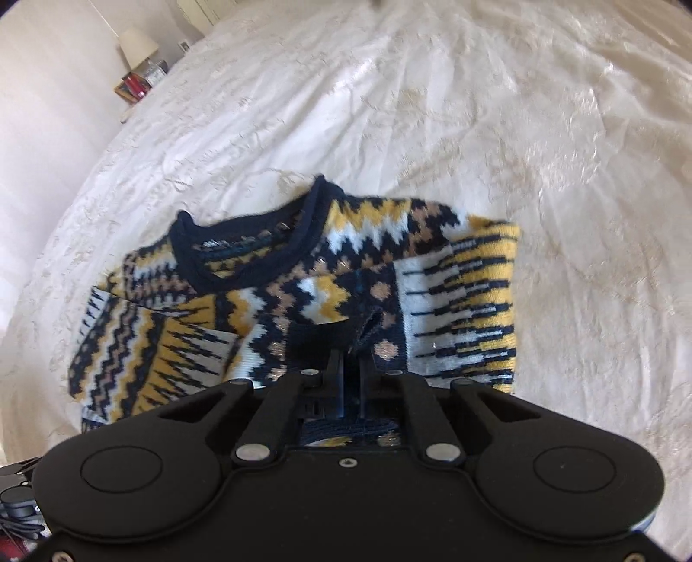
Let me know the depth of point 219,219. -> 29.1 centimetres
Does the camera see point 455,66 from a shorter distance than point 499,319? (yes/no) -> no
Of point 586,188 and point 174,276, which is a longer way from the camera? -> point 174,276
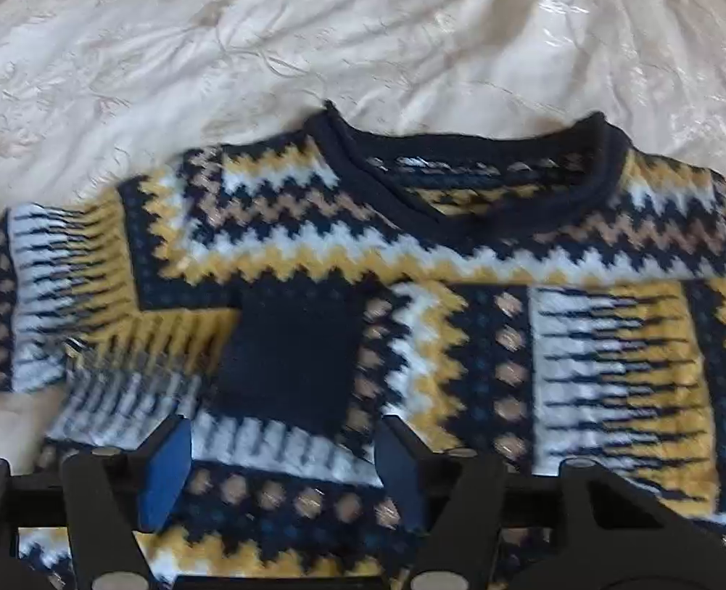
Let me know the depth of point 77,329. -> 27.1 centimetres
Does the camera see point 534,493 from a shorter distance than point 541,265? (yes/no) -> yes
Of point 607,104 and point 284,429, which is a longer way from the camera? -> point 607,104
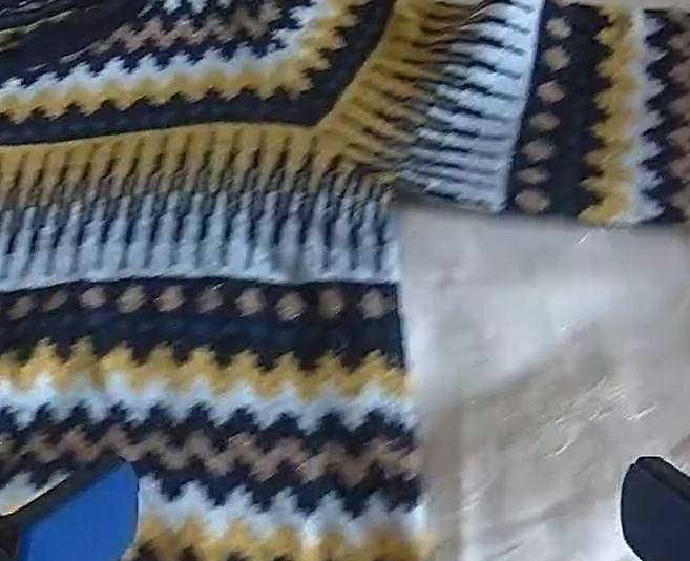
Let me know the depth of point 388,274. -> 32.3 centimetres
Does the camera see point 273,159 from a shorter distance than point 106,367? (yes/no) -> no
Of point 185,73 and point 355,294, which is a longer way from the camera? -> point 185,73
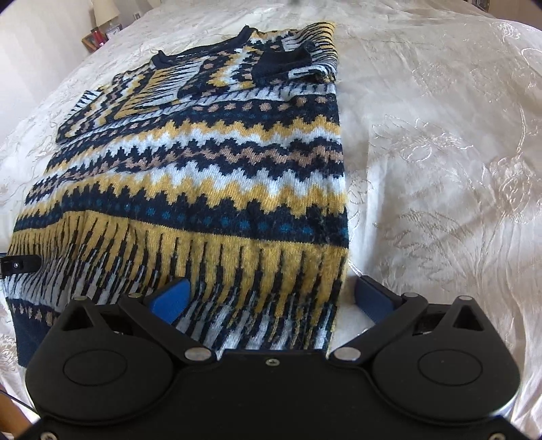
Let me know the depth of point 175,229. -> 14.0 centimetres
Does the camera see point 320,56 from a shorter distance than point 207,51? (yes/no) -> yes
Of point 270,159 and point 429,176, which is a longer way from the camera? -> point 270,159
